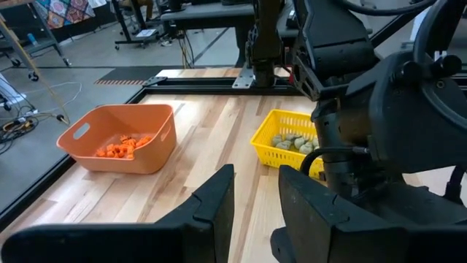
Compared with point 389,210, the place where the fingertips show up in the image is higher.
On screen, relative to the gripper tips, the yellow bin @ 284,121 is higher.
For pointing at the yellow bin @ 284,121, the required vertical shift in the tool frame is down.
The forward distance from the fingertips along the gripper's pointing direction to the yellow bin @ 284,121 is 354 mm.
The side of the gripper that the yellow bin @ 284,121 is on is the right.
